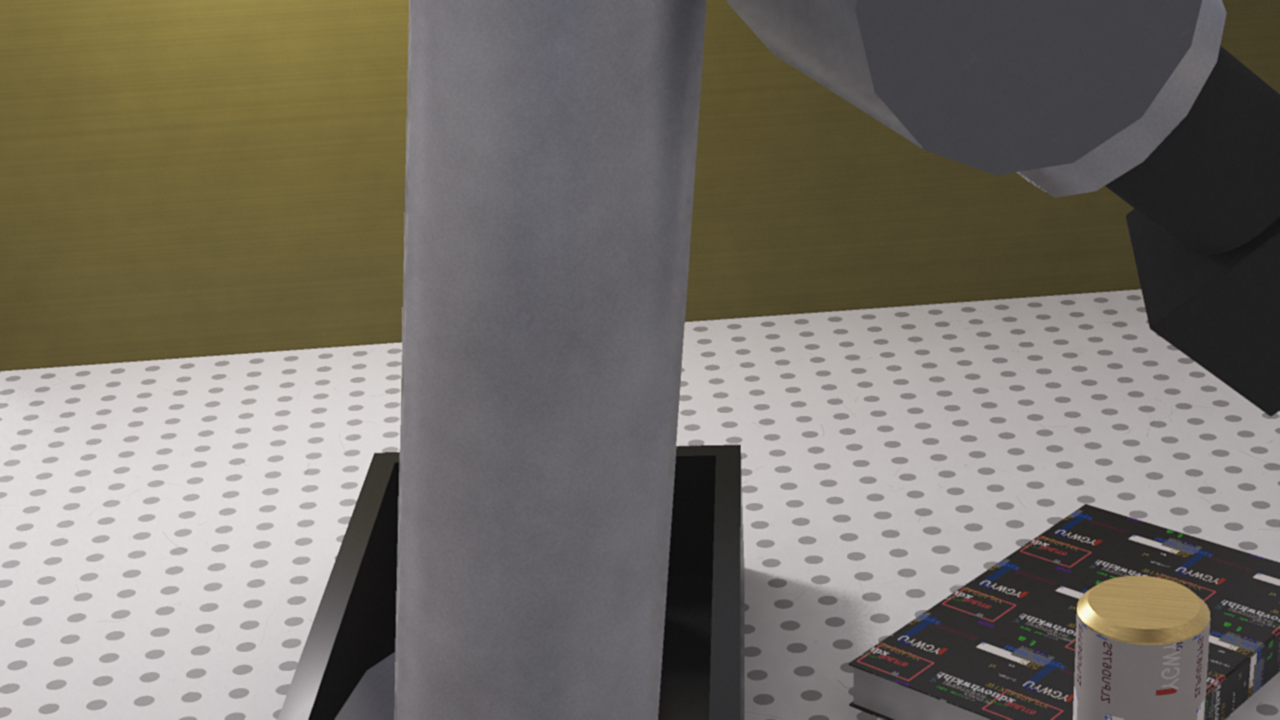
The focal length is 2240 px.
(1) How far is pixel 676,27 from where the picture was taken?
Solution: Around 55.4 centimetres
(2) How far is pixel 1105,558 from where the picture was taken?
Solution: Around 118.2 centimetres
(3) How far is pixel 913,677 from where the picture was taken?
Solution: Around 107.8 centimetres
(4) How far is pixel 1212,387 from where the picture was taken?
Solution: Around 144.2 centimetres
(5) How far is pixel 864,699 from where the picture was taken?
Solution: Around 109.6 centimetres
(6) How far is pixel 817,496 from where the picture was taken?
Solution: Around 132.0 centimetres
